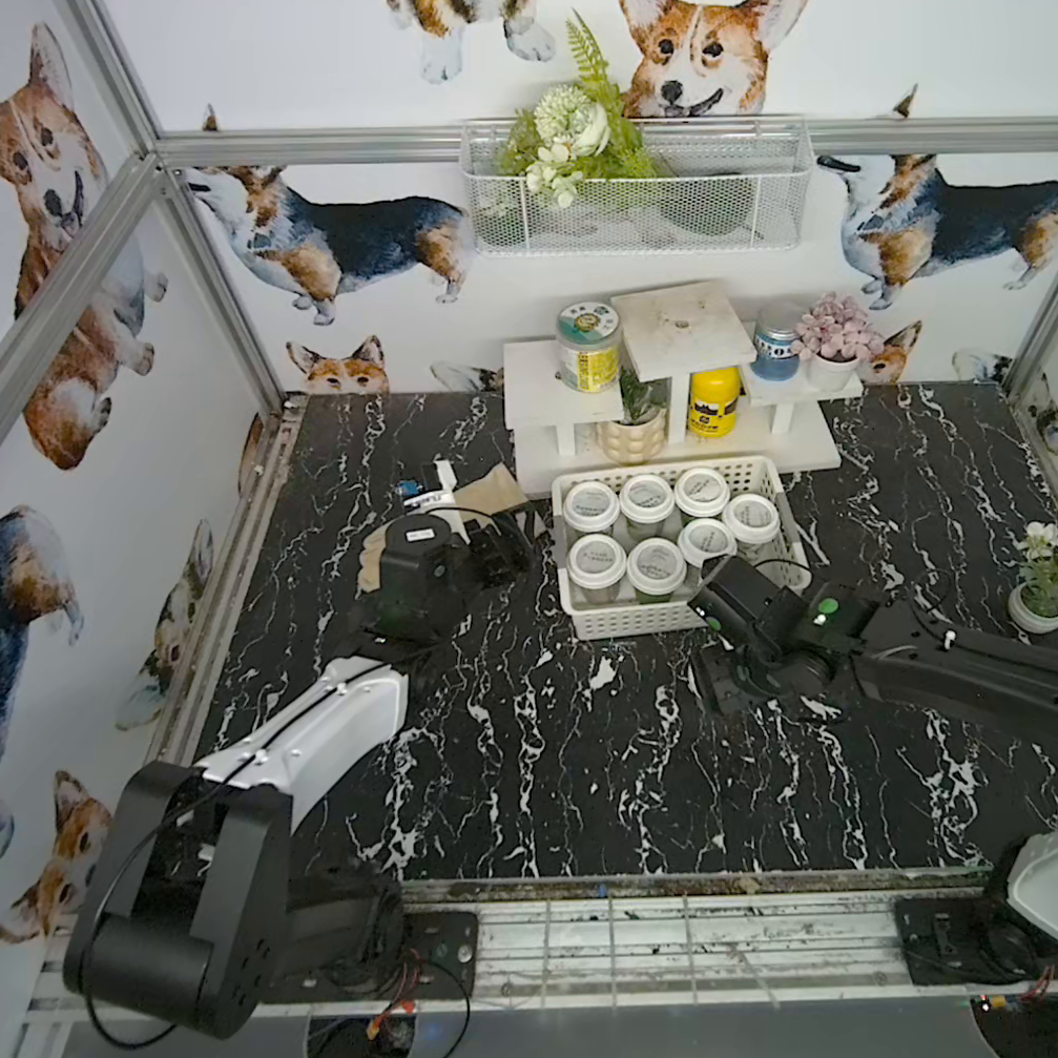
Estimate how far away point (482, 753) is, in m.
0.883
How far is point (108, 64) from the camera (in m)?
0.847
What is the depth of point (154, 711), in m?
0.952
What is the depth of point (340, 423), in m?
1.213
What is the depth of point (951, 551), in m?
1.051
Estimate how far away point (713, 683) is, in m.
0.753
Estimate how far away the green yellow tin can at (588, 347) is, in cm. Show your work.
Opposite edges: (588, 301), (588, 393)
Actual span ~ 11.6 cm
Span in the image = 393 - 301 = 92 px
Focal length ~ 790 px
Distance from the camera = focal length * actual span / span in the image = 790 * 11.6 / 92 = 99.6 cm
